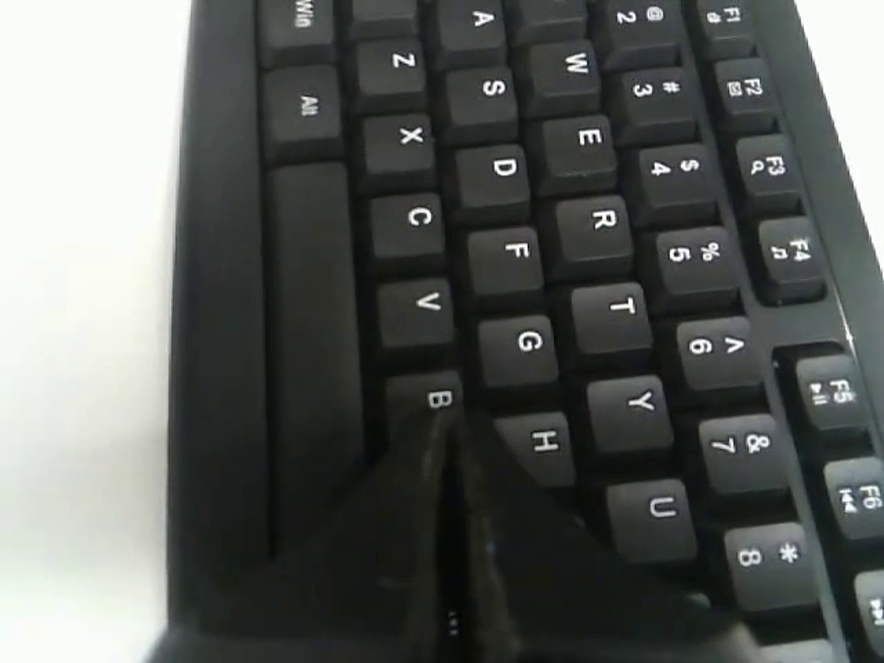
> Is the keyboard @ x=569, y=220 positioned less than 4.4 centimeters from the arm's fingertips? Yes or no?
no
